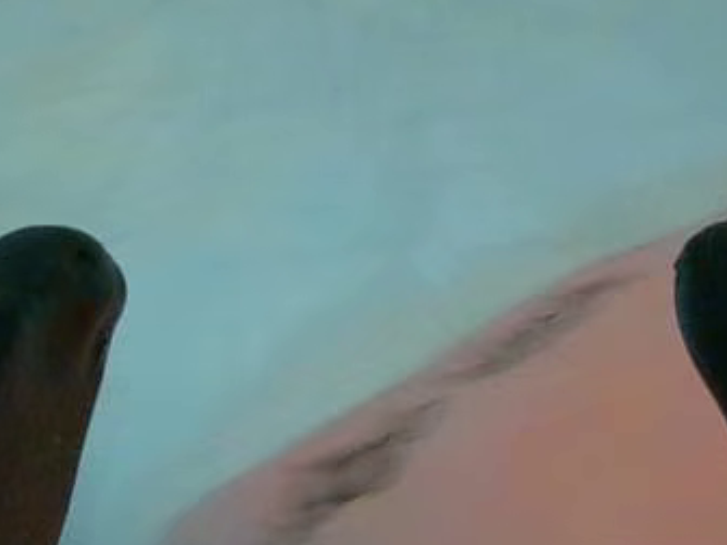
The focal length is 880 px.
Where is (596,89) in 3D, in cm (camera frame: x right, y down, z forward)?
(13.1, -10.4, 49.3)

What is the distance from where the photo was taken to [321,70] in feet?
1.71

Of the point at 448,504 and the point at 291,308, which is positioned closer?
the point at 448,504

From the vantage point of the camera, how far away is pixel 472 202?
43.9 centimetres

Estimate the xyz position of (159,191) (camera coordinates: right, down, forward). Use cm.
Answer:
(-10.7, -4.3, 45.5)

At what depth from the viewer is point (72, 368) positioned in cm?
9.0

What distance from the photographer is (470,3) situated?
562 mm

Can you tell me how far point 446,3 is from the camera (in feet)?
1.85

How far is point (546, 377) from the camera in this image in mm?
222

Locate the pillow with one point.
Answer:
(619,517)

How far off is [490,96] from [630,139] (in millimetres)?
81

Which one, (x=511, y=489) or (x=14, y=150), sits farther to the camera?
(x=14, y=150)

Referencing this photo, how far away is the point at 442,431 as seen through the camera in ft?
0.72

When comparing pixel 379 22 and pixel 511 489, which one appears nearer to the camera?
pixel 511 489

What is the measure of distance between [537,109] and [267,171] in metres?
0.15

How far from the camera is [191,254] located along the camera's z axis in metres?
0.43

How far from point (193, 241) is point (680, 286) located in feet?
1.15

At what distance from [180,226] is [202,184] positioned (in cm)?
3.1
